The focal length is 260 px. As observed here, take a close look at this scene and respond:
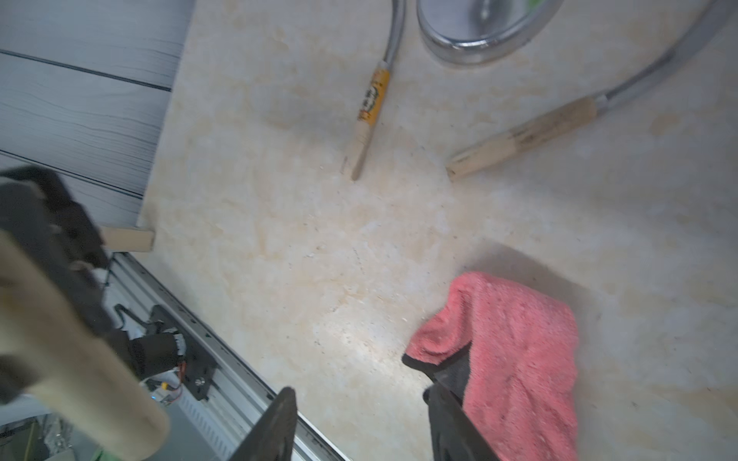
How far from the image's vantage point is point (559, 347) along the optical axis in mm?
195

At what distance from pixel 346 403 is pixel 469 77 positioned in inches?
14.92

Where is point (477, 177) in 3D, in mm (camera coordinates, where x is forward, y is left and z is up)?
(266, -117, 65)

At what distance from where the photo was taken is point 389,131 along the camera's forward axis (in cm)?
31.1

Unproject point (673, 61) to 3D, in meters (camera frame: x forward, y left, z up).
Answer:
(0.204, -0.243, 0.135)

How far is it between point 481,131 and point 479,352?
0.660 feet

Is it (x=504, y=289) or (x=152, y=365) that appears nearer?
(x=504, y=289)

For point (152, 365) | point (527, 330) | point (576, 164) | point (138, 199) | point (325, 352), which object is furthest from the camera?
point (138, 199)

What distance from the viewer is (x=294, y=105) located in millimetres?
379

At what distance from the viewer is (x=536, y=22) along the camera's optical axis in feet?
0.793

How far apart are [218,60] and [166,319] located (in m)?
0.439

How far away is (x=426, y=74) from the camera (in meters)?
0.294

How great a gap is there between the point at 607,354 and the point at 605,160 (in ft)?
0.504

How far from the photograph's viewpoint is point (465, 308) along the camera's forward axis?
24.9 cm

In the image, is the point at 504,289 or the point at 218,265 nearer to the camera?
the point at 504,289

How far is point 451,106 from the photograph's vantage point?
0.921 feet

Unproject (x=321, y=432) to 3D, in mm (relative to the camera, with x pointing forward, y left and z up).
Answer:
(340, 57, -229)

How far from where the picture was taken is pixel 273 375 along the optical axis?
379 millimetres

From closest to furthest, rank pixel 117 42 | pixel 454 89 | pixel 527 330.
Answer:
pixel 527 330
pixel 454 89
pixel 117 42

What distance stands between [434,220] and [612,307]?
165 mm

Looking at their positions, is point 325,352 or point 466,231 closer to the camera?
point 466,231

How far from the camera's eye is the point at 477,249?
26.4 cm

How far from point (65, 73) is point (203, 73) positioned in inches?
7.95
